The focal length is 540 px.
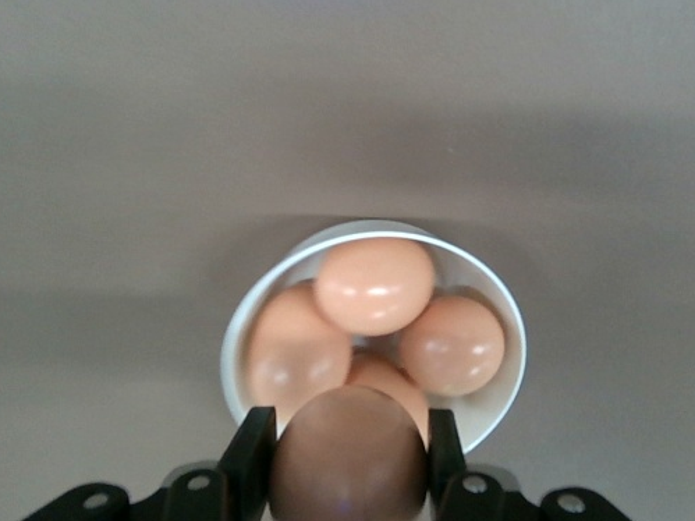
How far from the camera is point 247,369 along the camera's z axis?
215mm

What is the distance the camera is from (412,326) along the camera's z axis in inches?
8.63

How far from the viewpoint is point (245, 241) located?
0.24 meters

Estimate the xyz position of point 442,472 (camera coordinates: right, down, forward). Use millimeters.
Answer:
(22, 49, 123)

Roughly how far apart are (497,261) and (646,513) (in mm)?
207

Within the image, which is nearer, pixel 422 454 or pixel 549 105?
pixel 422 454

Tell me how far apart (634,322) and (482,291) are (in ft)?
0.33

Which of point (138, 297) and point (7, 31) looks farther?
point (138, 297)

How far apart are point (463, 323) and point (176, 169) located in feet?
0.43

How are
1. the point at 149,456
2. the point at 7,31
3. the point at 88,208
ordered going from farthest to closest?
the point at 149,456 → the point at 88,208 → the point at 7,31

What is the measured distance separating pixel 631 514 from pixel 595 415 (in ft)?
0.29

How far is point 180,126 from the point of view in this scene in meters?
0.22

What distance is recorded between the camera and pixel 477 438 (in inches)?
9.10

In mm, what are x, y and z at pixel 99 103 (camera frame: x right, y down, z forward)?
(-95, -60, 212)

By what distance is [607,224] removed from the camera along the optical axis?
0.790 ft

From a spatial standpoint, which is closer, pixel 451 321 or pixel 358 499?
pixel 358 499

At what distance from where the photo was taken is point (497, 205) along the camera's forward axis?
0.770ft

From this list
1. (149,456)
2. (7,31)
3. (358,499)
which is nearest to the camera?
(358,499)

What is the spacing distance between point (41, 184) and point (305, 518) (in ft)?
0.57

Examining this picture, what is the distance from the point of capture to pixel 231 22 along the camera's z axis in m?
0.20

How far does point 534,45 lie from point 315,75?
0.09 metres

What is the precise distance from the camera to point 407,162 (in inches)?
8.86

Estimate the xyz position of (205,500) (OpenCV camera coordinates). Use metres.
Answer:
(-0.029, 0.049, 0.114)
